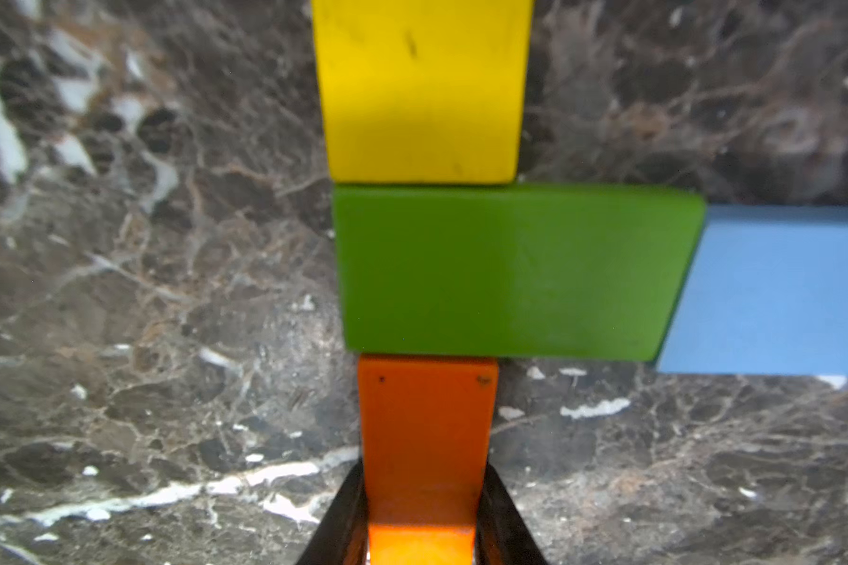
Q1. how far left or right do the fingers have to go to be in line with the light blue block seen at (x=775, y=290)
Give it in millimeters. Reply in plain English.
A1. The left/right gap between the gripper fingers and the light blue block seen at (x=775, y=290) measures 61 millimeters to the right.

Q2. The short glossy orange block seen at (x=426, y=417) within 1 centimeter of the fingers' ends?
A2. no

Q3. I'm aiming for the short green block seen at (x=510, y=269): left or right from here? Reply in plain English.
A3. Relative to the gripper, the short green block seen at (x=510, y=269) is on the right.

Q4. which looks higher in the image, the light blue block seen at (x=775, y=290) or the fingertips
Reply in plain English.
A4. The light blue block seen at (x=775, y=290) is higher in the image.

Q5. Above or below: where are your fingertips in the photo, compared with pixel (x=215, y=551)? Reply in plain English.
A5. In the photo, the fingertips are above pixel (x=215, y=551).

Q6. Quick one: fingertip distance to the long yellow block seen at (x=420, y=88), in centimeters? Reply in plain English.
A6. Measured at the fingertips, my distance to the long yellow block seen at (x=420, y=88) is 9.2 centimeters.

